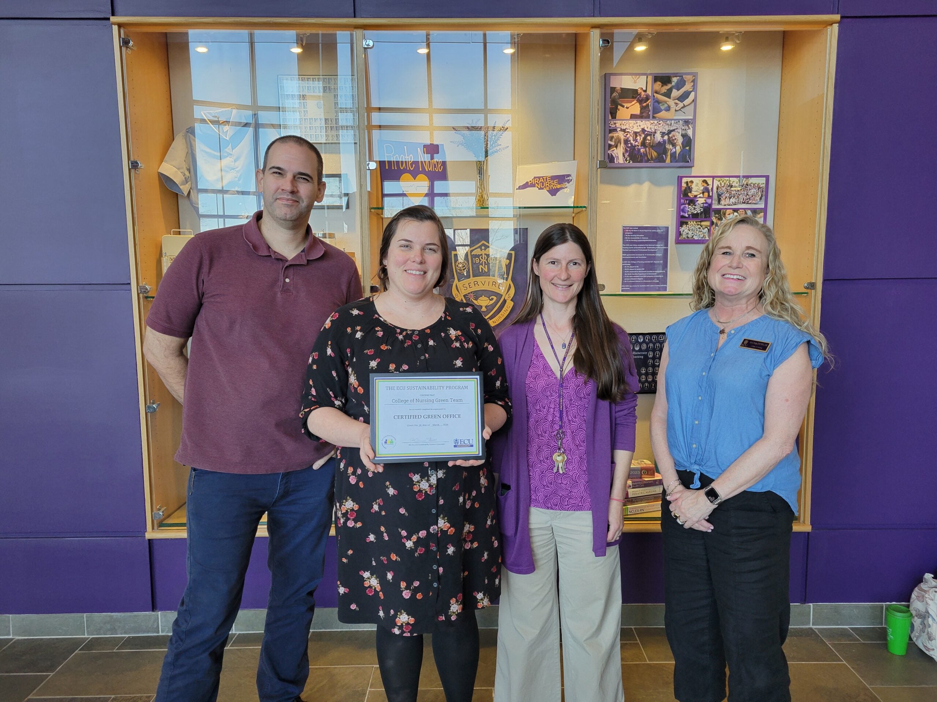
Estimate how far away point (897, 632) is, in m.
2.609
